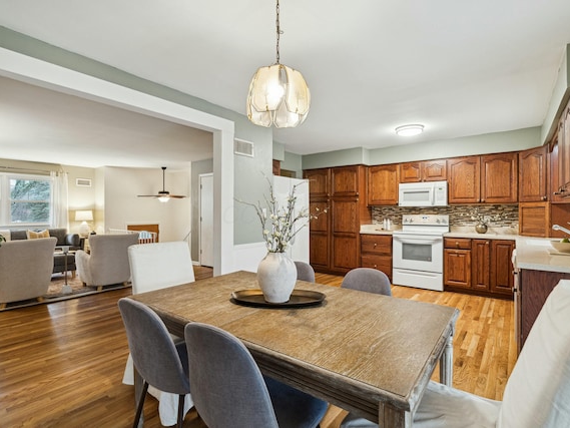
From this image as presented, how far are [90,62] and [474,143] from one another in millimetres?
4985

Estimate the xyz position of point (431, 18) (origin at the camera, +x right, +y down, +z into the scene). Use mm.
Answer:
(903, -1205, 1873)

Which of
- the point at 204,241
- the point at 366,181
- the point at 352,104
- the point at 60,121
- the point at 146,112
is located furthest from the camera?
the point at 204,241

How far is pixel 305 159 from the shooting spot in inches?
248

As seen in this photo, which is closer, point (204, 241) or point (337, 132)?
point (337, 132)

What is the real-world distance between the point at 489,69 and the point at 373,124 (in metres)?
1.67

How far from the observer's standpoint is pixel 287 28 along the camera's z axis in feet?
6.51

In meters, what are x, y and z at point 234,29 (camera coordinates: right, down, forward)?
(-0.33, -1.21, 2.00)

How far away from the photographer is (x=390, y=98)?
3.21 m

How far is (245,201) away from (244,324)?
8.16 ft

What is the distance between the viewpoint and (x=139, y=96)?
2698 mm

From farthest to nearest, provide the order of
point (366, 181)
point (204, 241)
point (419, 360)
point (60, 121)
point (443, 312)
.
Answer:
point (204, 241) → point (366, 181) → point (60, 121) → point (443, 312) → point (419, 360)

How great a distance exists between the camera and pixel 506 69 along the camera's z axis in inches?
99.8

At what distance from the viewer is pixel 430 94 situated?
3096 mm

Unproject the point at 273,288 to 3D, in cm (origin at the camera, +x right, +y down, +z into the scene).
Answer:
(-6, 39, 158)

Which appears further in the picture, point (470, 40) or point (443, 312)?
point (470, 40)

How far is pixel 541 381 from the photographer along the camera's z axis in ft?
2.63

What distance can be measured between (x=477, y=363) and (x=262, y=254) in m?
2.49

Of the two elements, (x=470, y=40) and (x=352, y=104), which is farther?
(x=352, y=104)

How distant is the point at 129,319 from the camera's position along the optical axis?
1.31m

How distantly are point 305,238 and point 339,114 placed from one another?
94.6 inches

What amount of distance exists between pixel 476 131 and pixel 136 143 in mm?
5465

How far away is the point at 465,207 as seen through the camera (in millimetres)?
5055
